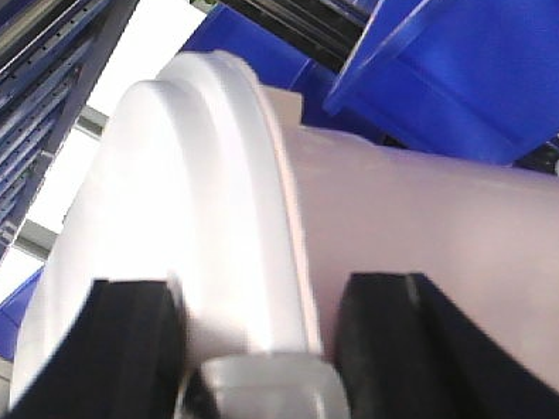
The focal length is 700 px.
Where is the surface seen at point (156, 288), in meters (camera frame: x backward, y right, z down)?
(-0.106, -0.019, 0.012)

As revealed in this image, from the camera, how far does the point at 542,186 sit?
16.8cm

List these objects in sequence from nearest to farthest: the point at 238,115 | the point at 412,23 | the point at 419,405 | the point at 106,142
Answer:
the point at 419,405 < the point at 238,115 < the point at 106,142 < the point at 412,23

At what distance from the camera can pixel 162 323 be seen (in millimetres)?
99

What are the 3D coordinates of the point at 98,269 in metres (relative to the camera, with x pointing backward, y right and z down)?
(-0.164, -0.042, 0.014)

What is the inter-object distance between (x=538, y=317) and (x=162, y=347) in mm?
82

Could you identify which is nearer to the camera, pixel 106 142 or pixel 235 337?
pixel 235 337

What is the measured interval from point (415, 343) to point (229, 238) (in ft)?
0.109

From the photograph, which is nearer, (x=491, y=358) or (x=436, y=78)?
(x=491, y=358)

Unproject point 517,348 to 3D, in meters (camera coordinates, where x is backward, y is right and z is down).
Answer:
(-0.139, 0.045, 0.026)

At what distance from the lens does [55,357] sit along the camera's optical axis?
0.305 feet

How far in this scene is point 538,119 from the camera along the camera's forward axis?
0.584m

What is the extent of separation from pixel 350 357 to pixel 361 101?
57.3 cm

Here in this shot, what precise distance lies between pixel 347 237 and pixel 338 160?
20 mm

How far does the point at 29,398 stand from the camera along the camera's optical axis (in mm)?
85

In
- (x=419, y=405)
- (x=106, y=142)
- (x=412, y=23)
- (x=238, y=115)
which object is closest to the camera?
(x=419, y=405)

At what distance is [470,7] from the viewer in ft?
1.749

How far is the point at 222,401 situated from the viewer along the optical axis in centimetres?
9.7

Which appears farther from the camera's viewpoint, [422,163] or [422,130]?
[422,130]

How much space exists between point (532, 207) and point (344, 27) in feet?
2.454

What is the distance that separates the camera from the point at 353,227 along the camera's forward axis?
0.442ft

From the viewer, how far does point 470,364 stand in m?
0.088
